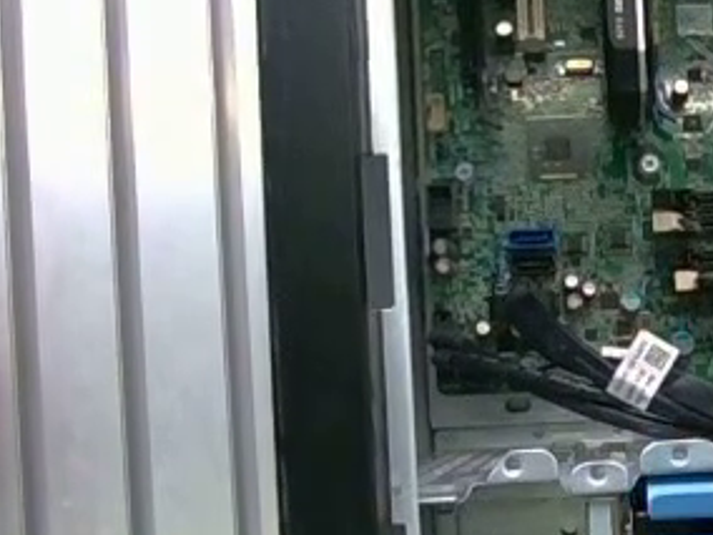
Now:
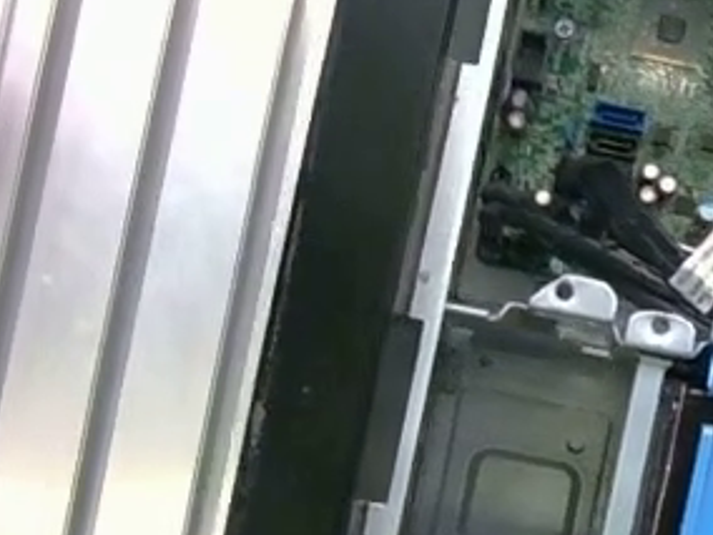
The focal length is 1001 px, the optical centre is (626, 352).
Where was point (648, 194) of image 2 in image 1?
[575, 301]
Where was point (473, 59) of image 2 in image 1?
[389, 303]
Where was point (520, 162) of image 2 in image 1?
[456, 298]
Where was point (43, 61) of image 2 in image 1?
[13, 312]
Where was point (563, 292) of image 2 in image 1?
[512, 465]
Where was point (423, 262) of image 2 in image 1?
[392, 478]
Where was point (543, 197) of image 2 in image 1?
[483, 327]
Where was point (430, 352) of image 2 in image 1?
out of view
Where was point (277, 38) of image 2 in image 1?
[214, 238]
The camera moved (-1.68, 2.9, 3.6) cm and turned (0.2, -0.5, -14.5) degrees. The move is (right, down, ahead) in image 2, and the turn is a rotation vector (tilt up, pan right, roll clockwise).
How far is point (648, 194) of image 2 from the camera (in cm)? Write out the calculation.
In image 1: (575, 301)
Lens distortion: small
Corrected for the turn = (575, 301) rotated by (-0.2, 0.5, 14.5) degrees = (598, 294)
Shift in y = 294 - 194 = 100 px
Pixels from centre = 294 - 352 = -58 px
Depth = (focal length * move down - pixels from centre * move ahead) / shift = (1001 * 2.9 - (-58) * 3.6) / 100 = (2902.9 - (-208.8)) / 100 = 3111.7 / 100 = 31.1 cm
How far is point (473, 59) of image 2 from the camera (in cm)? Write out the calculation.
In image 1: (389, 303)
Lens distortion: small
Corrected for the turn = (389, 303) rotated by (-0.2, 0.5, 14.5) degrees = (417, 250)
Shift in y = 250 - 59 = 191 px
Pixels from centre = 250 - 352 = -102 px
Depth = (focal length * move down - pixels from centre * move ahead) / shift = (1001 * 2.9 - (-102) * 3.6) / 191 = (2902.9 - (-367.2)) / 191 = 3270.1 / 191 = 17.1 cm
